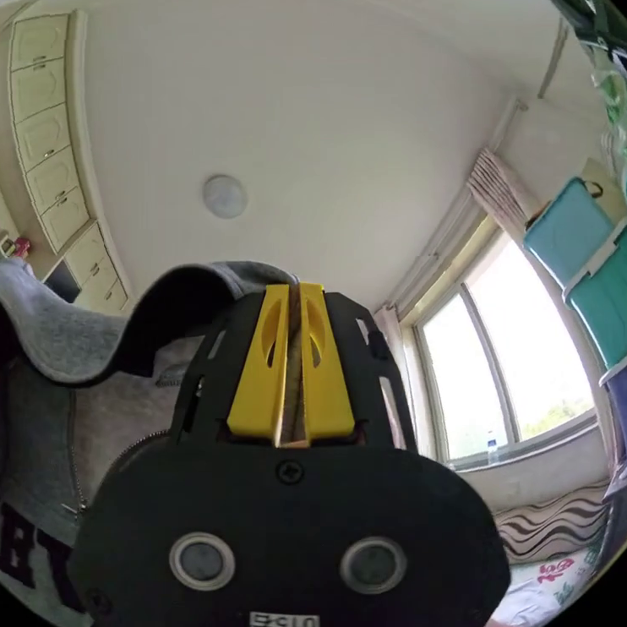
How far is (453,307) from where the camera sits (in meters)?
2.38

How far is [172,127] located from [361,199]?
6.012ft

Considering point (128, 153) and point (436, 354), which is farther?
point (436, 354)

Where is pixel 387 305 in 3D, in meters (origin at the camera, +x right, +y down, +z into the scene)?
(0.989, -0.097, 3.087)

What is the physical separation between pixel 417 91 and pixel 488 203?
43.94 inches

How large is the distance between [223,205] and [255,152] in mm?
632

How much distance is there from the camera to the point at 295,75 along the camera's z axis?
45.87 inches

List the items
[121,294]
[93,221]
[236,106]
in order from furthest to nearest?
1. [121,294]
2. [93,221]
3. [236,106]

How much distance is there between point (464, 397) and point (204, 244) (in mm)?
3151

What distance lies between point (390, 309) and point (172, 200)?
289.2 centimetres

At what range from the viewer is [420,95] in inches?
49.10

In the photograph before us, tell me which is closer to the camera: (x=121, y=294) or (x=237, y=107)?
(x=237, y=107)

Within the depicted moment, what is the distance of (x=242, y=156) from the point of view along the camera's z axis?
1.67 metres

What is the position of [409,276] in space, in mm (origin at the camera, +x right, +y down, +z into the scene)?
(1155, -420, 2692)

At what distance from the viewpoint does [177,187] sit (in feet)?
6.05

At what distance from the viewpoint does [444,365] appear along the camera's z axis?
2340mm

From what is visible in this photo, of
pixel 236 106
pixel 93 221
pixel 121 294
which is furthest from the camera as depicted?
pixel 121 294

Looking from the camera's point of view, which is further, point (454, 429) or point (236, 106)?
point (454, 429)

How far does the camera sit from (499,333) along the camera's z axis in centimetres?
176.6

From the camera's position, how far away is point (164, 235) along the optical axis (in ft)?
7.52

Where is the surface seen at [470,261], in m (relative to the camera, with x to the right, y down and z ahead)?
(1.680, -0.507, 2.179)

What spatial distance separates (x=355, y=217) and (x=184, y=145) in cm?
173.5

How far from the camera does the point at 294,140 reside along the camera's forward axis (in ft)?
5.19
